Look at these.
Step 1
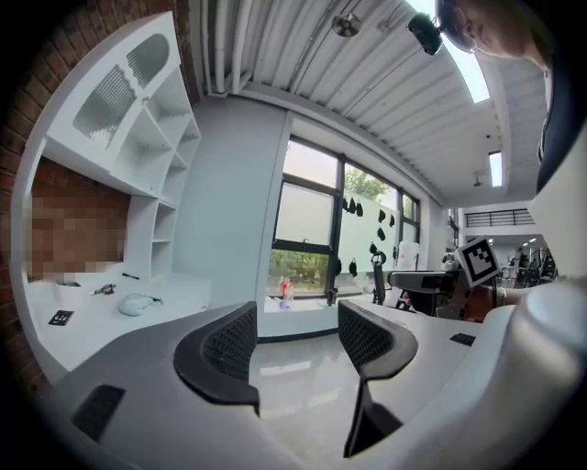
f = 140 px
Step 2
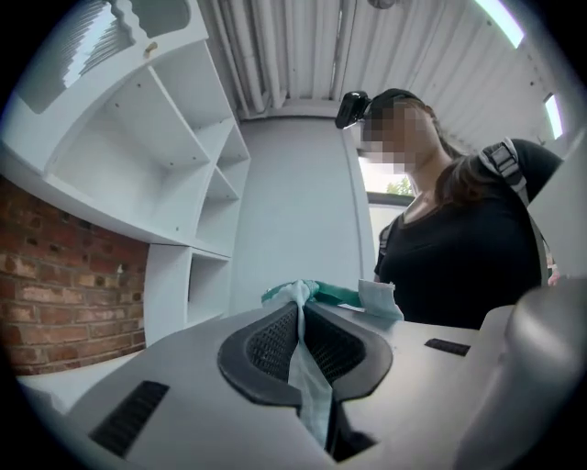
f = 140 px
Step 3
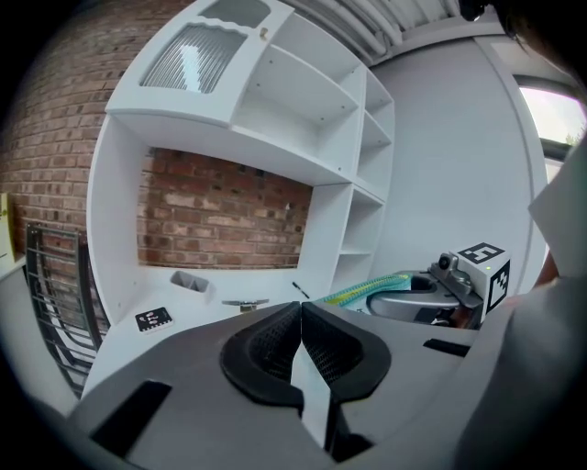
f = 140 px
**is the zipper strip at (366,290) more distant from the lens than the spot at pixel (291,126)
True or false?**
false

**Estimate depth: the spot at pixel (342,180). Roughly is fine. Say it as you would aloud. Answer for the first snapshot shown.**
one hundred ninety-seven centimetres

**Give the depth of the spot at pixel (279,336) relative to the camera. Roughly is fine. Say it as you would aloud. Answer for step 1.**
one hundred thirty-three centimetres

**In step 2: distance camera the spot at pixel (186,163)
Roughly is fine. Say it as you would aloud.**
forty-three centimetres

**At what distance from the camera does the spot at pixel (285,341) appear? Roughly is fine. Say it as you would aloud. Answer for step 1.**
one hundred thirty-five centimetres

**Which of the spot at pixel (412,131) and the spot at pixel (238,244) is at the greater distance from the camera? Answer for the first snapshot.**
the spot at pixel (412,131)

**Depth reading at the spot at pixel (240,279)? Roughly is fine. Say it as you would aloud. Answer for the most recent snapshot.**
fifty-five centimetres

